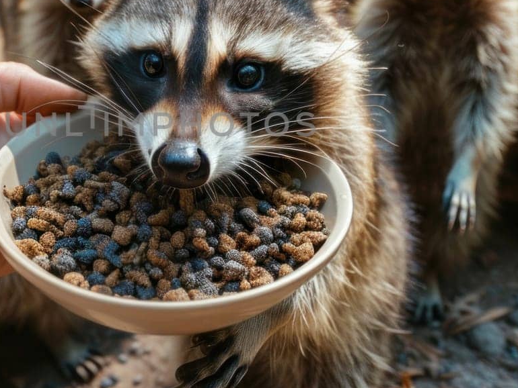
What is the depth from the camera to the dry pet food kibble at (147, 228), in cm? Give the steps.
Opposite edges: (2, 191), (317, 252)
Real span across the view ~ 14.4 cm
Span in the image = sqrt((317 - 2)**2 + (252 - 191)**2) = 321 px
Focal length ~ 770 px
Depth = focal length * real span / span in the image = 770 * 14.4 / 321 = 34.5 cm
